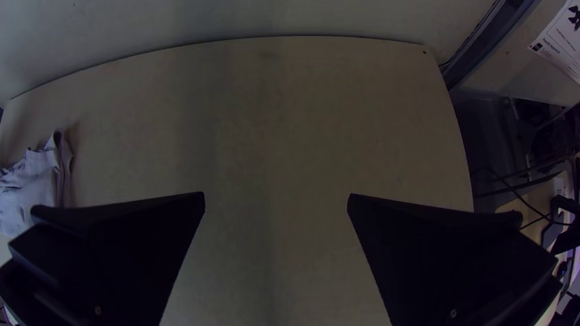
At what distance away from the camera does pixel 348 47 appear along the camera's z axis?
339 millimetres

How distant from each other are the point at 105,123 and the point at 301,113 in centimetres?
32.0

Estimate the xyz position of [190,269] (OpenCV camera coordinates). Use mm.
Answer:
(-123, 139, 256)

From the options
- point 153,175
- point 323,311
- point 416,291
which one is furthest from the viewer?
point 153,175

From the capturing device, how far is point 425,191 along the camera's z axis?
291mm

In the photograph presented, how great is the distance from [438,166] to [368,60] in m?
0.198

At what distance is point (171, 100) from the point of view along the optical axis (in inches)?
12.09

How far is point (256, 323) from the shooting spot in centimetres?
24.4

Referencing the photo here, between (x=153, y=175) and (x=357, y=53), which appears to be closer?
(x=153, y=175)

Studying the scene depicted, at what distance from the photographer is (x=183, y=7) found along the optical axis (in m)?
0.269

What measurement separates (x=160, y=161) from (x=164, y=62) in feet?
0.572

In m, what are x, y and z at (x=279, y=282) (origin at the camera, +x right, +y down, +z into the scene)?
(-0.011, 0.148, 0.259)

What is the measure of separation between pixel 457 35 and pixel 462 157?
0.830 feet

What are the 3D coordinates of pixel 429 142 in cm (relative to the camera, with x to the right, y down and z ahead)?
(21.1, -2.5, 30.8)

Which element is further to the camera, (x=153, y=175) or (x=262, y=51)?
(x=262, y=51)

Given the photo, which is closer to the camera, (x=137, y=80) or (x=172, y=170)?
(x=172, y=170)

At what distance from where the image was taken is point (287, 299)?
25.4cm

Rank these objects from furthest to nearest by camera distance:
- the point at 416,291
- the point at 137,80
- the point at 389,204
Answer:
the point at 137,80, the point at 389,204, the point at 416,291

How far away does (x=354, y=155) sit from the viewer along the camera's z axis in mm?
299

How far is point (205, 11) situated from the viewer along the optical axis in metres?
0.285

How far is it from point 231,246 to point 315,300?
0.126 m

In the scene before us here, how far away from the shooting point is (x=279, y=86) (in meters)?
0.317

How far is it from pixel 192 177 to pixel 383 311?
0.314 meters
